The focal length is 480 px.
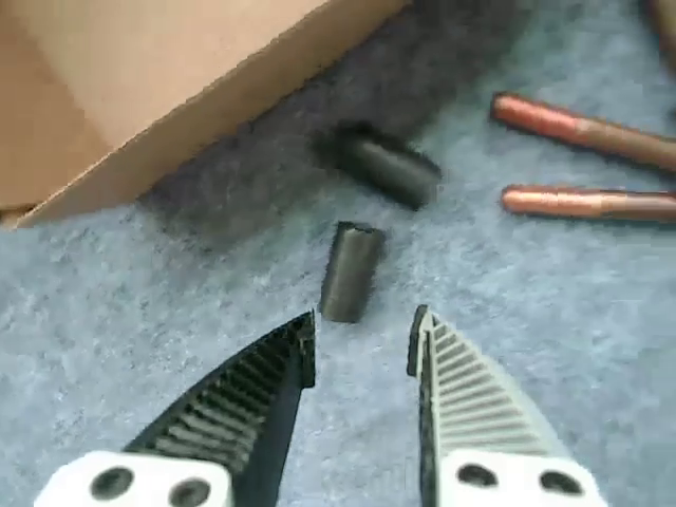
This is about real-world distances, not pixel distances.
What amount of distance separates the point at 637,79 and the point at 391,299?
0.105 m

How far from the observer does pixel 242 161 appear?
0.546 ft

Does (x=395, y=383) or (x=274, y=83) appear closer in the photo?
(x=274, y=83)

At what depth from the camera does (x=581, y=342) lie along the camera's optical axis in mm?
171

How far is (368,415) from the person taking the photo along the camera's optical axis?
0.609ft

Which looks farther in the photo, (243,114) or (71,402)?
(71,402)

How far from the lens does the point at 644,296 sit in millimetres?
165

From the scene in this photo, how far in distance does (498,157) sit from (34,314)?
183 millimetres

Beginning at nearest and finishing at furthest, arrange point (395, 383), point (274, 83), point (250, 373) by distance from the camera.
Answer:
point (250, 373) → point (274, 83) → point (395, 383)

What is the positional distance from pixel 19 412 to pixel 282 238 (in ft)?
0.452

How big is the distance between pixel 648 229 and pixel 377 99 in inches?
3.92

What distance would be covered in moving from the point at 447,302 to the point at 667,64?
10.1 centimetres

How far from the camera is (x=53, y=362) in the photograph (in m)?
0.194

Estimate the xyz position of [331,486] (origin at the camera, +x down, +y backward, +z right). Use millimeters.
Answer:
(96, -194, 1)

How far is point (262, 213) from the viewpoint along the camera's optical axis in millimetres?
171

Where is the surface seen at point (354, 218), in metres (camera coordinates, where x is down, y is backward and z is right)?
(-0.010, -0.168, 0.009)

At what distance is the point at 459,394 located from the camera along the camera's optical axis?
94 millimetres

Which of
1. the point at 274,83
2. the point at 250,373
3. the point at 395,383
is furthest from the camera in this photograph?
the point at 395,383

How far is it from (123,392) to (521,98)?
181 mm

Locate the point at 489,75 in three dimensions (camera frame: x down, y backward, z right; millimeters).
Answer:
(-54, -152, 50)

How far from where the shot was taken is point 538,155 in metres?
0.157

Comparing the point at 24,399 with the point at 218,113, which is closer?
the point at 218,113

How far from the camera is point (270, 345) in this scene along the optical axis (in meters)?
0.111
